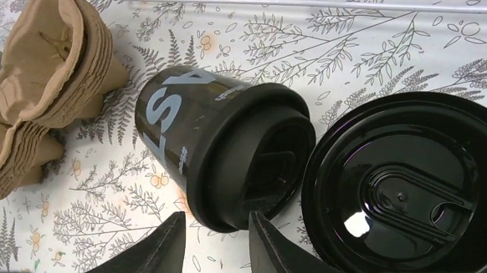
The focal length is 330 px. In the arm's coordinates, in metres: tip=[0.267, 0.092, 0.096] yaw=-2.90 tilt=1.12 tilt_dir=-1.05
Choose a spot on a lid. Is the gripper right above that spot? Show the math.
Lid: pixel (395, 200)
Where the gripper would land: (230, 220)
Error right in the picture ≈ 0.071 m
Error up in the picture ≈ 0.009 m
Picture right, in the arm's axes = (cos(yaw), sin(yaw)) = (cos(-2.90), sin(-2.90)) = (-0.971, -0.239)
Picture up, in the arm's axes = (-sin(yaw), cos(yaw)) = (0.239, -0.971)
Move = error right × picture right + error up × picture up = 0.071 × (-0.971, -0.239) + 0.009 × (0.239, -0.971) = (-0.067, -0.026) m
Target = tip + move = (0.267, 0.092) + (-0.067, -0.026) = (0.200, 0.066) m
Length of the move = √((-0.067)² + (-0.026)²) = 0.072 m
Lined up (within 0.02 m)? 0.072 ≥ 0.02, so no
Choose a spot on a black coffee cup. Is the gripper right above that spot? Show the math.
Black coffee cup: pixel (233, 140)
Where the gripper would land: (230, 220)
Error right in the picture ≈ 0.008 m
Error up in the picture ≈ 0.036 m
Picture right, in the arm's axes = (cos(yaw), sin(yaw)) = (cos(-2.90), sin(-2.90)) = (-0.971, -0.239)
Picture up, in the arm's axes = (-sin(yaw), cos(yaw)) = (0.239, -0.971)
Move = error right × picture right + error up × picture up = 0.008 × (-0.971, -0.239) + 0.036 × (0.239, -0.971) = (0.001, -0.037) m
Target = tip + move = (0.267, 0.092) + (0.001, -0.037) = (0.268, 0.055) m
Length of the move = √(0.001² + (-0.037)²) = 0.037 m
Lined up (within 0.02 m)? 0.037 ≥ 0.02, so no
